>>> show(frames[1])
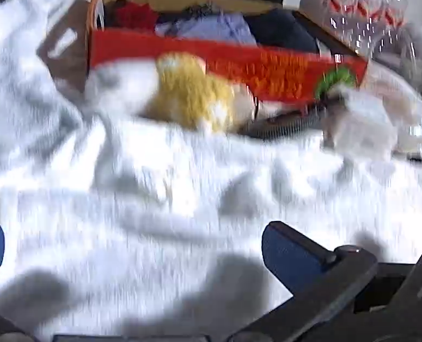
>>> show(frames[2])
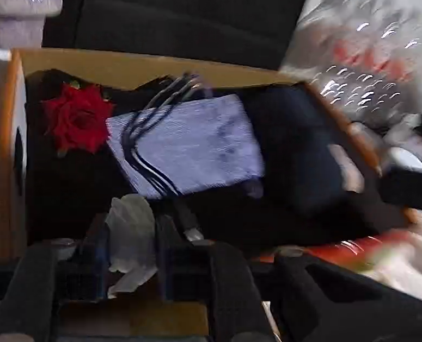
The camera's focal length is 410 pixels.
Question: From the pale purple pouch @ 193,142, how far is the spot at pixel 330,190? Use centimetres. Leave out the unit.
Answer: 13

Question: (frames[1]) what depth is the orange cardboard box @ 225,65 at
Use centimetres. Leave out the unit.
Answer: 40

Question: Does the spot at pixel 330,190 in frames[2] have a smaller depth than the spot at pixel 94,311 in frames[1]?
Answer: nope

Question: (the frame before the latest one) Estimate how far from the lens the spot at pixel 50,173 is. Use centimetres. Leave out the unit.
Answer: 24

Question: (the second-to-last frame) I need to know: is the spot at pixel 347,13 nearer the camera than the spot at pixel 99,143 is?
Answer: nope

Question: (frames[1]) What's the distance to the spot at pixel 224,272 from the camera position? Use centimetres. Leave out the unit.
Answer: 23

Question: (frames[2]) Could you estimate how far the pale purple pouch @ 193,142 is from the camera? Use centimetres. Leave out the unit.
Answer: 36

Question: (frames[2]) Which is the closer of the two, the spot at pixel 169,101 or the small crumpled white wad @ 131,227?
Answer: small crumpled white wad @ 131,227

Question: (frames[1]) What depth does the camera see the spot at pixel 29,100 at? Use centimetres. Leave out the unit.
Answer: 33

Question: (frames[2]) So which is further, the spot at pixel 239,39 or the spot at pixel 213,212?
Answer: spot at pixel 239,39

